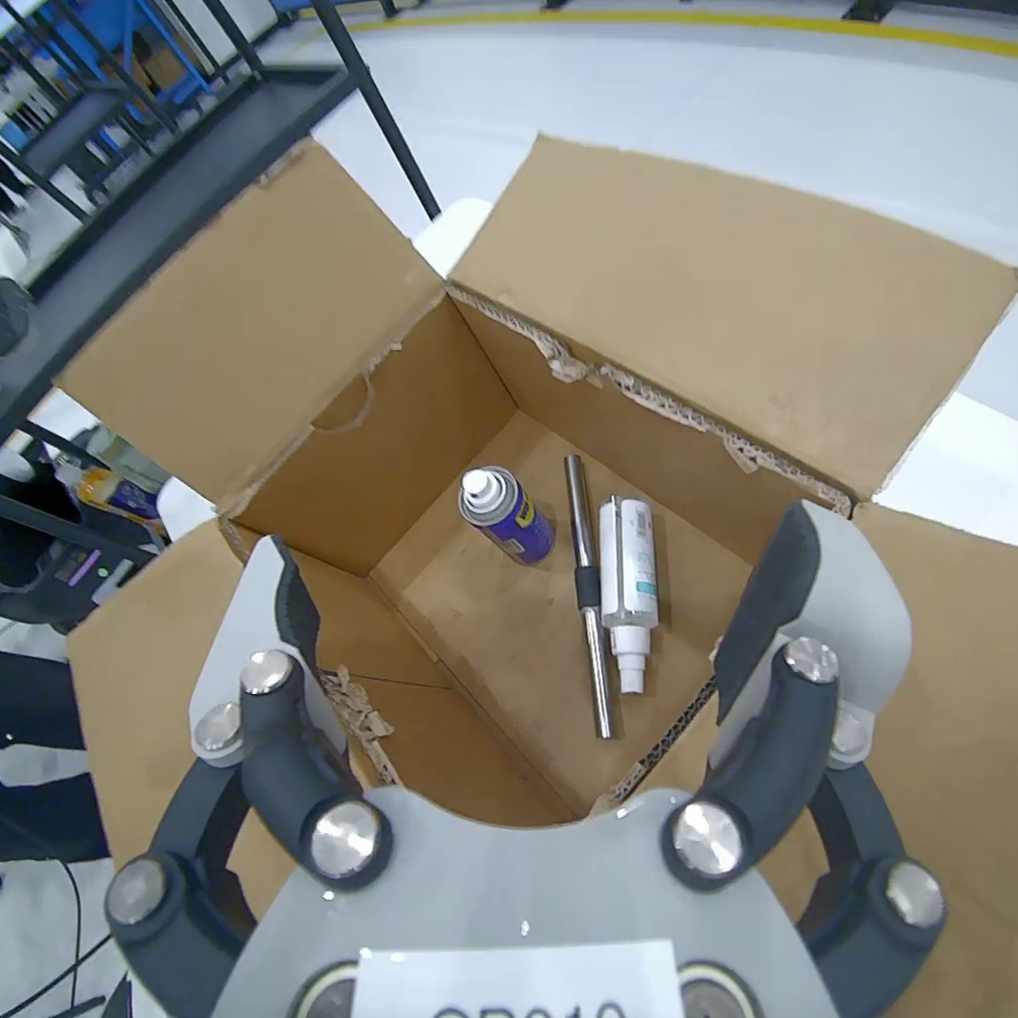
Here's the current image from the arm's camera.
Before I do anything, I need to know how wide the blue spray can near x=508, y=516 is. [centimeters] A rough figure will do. 4 centimeters
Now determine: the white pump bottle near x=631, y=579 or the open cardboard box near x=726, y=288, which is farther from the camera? The white pump bottle
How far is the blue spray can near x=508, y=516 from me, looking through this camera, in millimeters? 323 millimeters
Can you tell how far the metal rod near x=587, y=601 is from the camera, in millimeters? 357 millimeters
